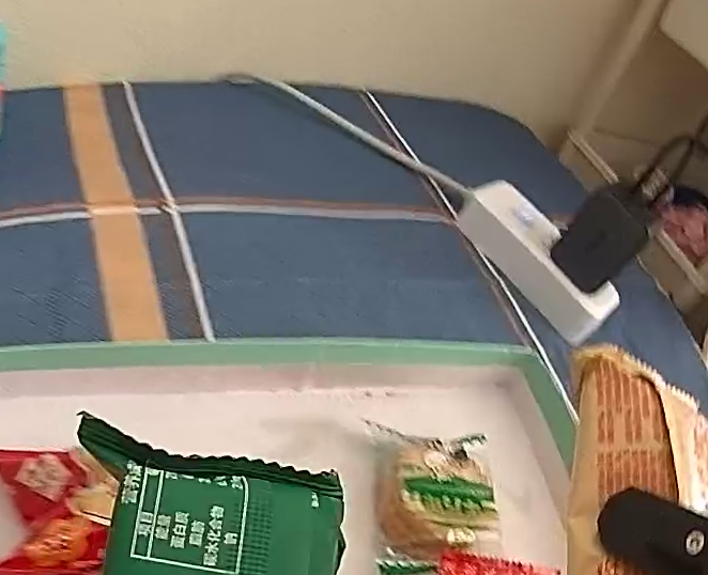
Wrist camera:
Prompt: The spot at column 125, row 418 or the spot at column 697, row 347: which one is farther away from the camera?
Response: the spot at column 697, row 347

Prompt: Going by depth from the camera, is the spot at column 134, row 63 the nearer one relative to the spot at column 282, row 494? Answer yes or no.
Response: no

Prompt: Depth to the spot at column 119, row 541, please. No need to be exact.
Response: ~9 centimeters

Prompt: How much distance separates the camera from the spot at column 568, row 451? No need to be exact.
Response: ~32 centimeters

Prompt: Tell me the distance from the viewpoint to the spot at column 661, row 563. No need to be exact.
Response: ~14 centimeters

